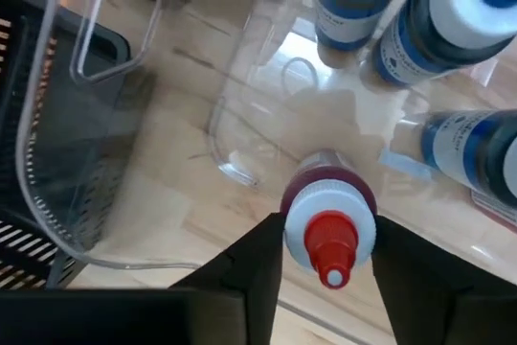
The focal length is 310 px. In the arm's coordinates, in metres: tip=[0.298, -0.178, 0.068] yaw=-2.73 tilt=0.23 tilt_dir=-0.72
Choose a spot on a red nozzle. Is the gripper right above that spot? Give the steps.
Red nozzle: pixel (328, 235)
Spot straight below the gripper: (328, 227)
Offset right in the image ~ 0.000 m
Offset up in the image ~ 0.005 m (as if seen from straight overhead; perspective puts the point's pixel below the landing spot)
Image right, in the arm's axes = (cos(yaw), sin(yaw)) = (cos(-2.73), sin(-2.73)) = (-0.916, -0.400)
Image up, in the arm's axes = (-sin(yaw), cos(yaw)) = (0.400, -0.916)
Move = offset right * image right + offset up * image up = 0.000 * (-0.916, -0.400) + 0.005 * (0.400, -0.916) = (0.002, -0.005) m
Goal = tip + move = (0.298, -0.178) + (0.002, -0.005) = (0.300, -0.183) m
Distance to move = sqrt(0.002**2 + (-0.005)**2) = 0.005 m
Lined up (within 0.02 m)? 0.005 < 0.02, so yes
